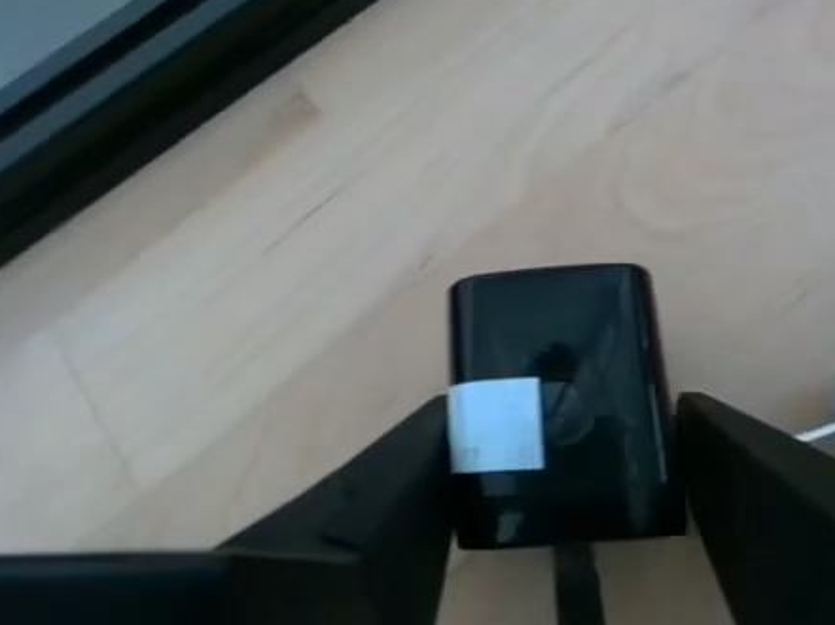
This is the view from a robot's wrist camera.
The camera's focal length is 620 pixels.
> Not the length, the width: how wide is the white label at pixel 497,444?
About 13mm.
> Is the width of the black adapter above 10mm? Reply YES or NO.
YES
